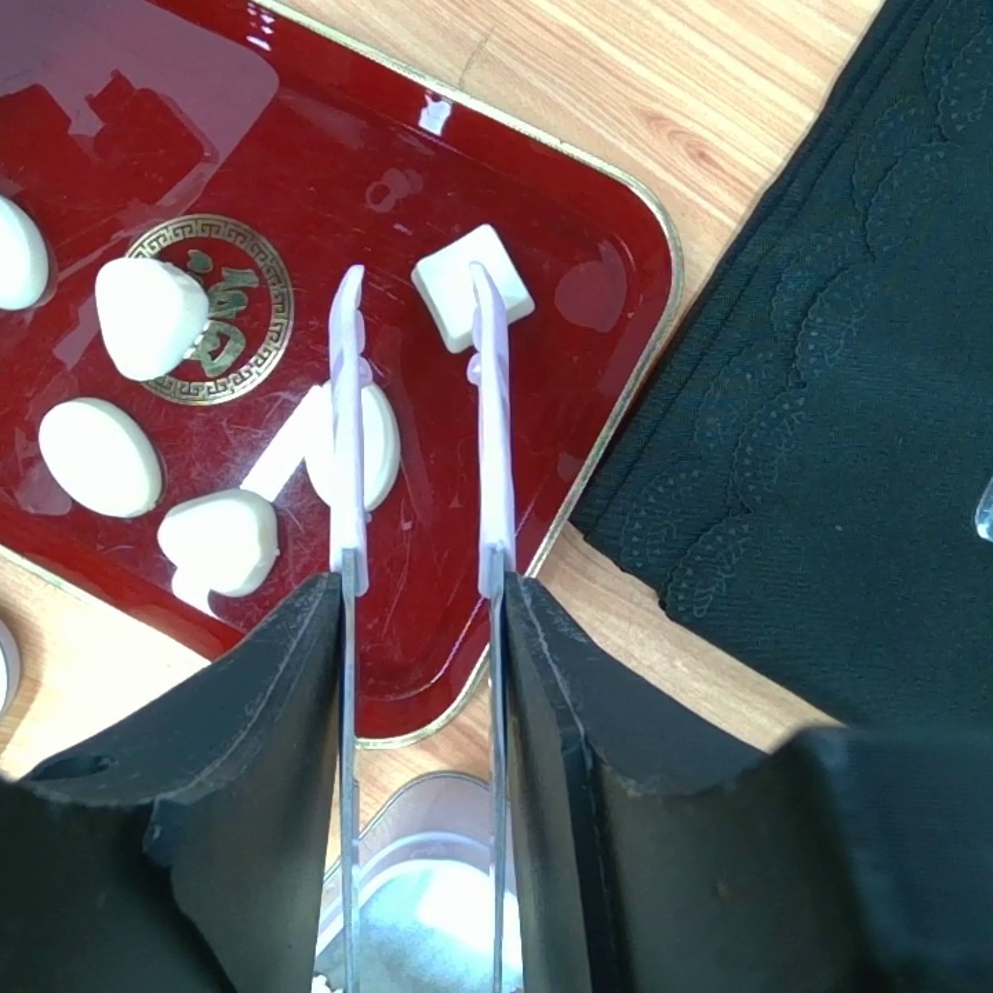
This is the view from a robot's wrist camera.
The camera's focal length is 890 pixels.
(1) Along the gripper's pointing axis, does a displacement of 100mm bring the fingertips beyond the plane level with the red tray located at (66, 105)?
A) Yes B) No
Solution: B
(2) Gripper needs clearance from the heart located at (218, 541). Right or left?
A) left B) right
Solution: B
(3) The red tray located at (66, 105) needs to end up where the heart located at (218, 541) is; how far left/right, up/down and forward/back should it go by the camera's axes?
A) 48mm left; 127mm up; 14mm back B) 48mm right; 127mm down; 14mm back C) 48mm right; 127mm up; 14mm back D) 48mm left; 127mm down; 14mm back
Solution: B
